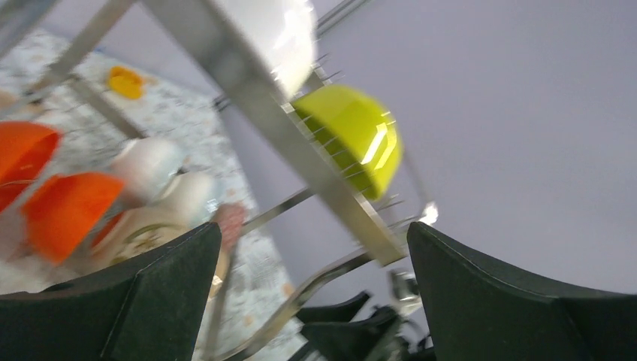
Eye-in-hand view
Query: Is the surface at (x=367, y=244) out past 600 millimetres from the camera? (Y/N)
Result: N.
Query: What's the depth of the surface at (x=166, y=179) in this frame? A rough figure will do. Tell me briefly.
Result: The surface at (x=166, y=179) appears at a camera distance of 443 millimetres.
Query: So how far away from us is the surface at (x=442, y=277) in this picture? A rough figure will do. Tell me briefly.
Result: The z-distance from the camera to the surface at (x=442, y=277) is 109 millimetres.
